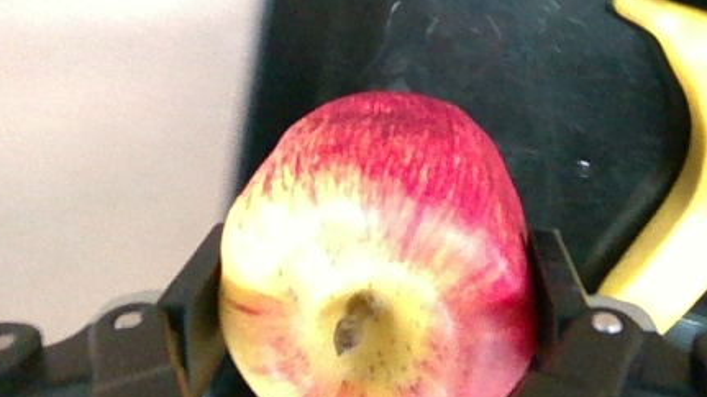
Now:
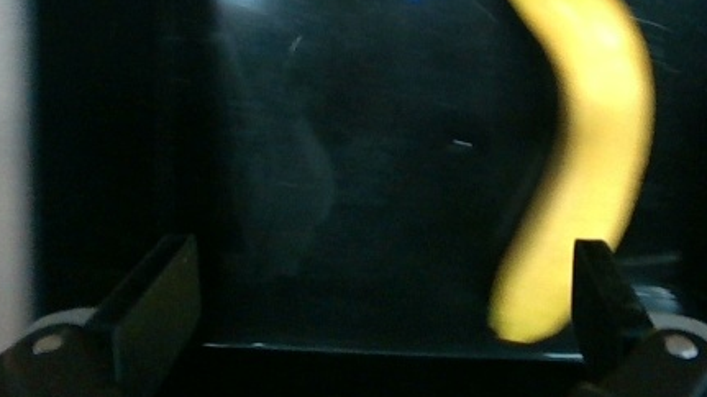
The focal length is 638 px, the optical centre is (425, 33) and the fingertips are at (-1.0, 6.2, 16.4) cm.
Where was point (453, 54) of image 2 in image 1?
[594, 83]
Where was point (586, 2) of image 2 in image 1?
out of view
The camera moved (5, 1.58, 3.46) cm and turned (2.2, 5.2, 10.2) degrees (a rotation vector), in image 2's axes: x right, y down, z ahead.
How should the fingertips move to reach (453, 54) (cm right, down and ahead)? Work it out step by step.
Same point in image 1: (594, 83)
Lens distortion: small
With the camera's turn undone = (594, 83) rotated by (-2.2, -5.2, -10.2) degrees = (542, 81)
Parallax in x = 542 − 453 = 89 px
Pixels from centre = 542 − 425 = 117 px
Depth = (focal length × move right − pixels from centre × move ahead) / parallax = (638 × 5 − 117 × 3.46) / 89 = (3190 − 404.82) / 89 = 2785.18 / 89 = 31.3 cm
Right of the camera = (x − centre x) × depth / focal length = (453 − 425) × 31.3 / 638 = 1.4 cm
Down from the camera = (y − centre y) × depth / focal length = (54 − 33) × 31.3 / 638 = 1.0 cm
From the fingertips = (right, down, depth) − fingertips = (1.4, 1.0, 31.3) − (-1.0, 6.2, 16.4) = (2.4, -5.2, 14.9) cm
Would closing now pinch that exact spot? no
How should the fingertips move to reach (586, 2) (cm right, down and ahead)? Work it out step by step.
Same point in image 1: out of view, so can't triangulate
Depth ≈ 27.3 cm
Right of the camera = (x − centre x) × depth / focal length = (586 − 425) × 27.3 / 638 = 6.9 cm
Down from the camera = (y − centre y) × depth / focal length = (2 − 33) × 27.3 / 638 = -1.3 cm
From the fingertips = (right, down, depth) − fingertips = (6.9, -1.3, 27.3) − (-1.0, 6.2, 16.4) = (7.9, -7.5, 10.9) cm
Would closing now pinch that exact spot? no
